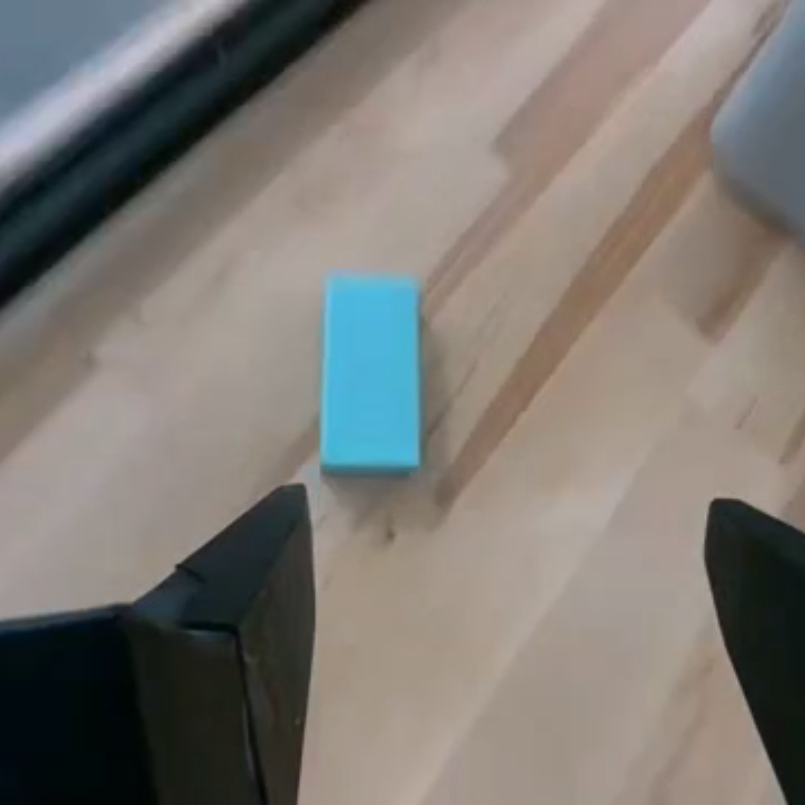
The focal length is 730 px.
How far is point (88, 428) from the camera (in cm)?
20.6
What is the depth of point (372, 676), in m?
0.208
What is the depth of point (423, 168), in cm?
25.7
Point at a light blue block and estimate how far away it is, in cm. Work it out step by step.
Pixel: (372, 417)
Edges: (371, 276), (371, 472)
Size in the image = 472 − 276 = 196 px
Physical size ≈ 6.2 cm
Distance from the camera = focal length × physical size ÷ size in the image = 730 × 6.2 ÷ 196 = 23.1 cm
